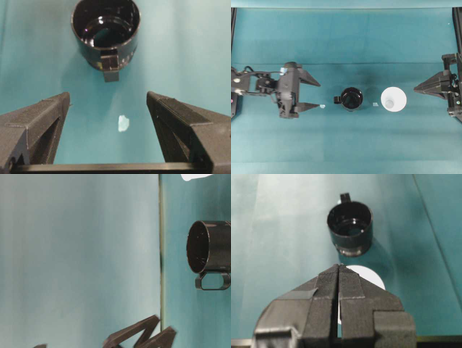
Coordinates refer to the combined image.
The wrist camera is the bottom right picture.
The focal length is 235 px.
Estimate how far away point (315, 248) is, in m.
0.413
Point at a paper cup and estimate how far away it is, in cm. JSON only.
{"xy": [373, 277], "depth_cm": 30.1}
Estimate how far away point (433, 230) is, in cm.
39.9
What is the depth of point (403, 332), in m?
0.069
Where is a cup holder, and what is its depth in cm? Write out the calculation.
Location: (350, 228)
Edge pixels: (348, 193), (351, 256)
Apparent size = sqrt((351 - 348)^2 + (256 - 193)^2) = 63 px
Actual size ≈ 10.5 cm
Distance from the camera = focal length * actual size / apparent size = 235 * 10.5 / 63 = 39.2 cm
